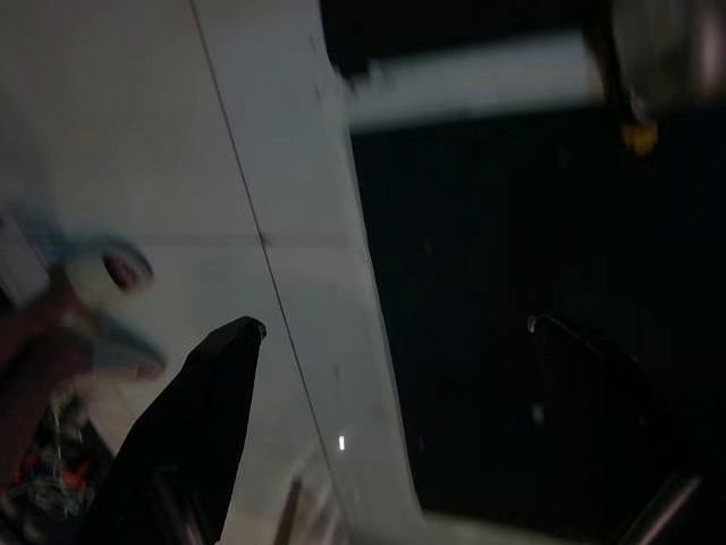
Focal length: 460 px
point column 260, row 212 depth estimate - 752 mm
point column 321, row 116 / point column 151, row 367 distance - 753 mm
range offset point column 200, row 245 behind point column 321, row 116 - 208 mm
